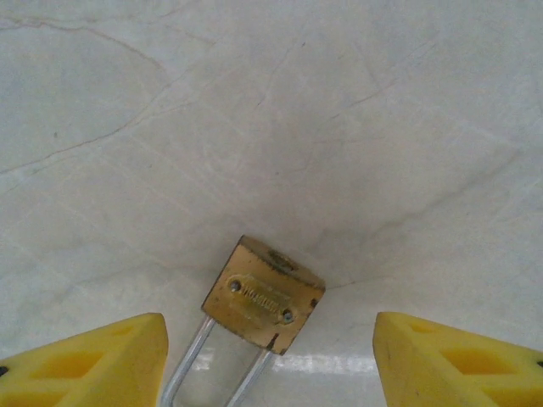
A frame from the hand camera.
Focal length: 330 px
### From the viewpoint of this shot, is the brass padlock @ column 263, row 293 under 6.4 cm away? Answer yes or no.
no

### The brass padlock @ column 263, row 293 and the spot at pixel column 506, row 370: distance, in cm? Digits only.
5.7

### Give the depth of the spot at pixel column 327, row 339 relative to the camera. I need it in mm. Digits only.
111

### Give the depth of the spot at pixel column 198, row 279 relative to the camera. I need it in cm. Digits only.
11.2

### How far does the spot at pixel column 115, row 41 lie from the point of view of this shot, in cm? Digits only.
10.2

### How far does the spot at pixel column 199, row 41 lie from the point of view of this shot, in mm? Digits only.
100

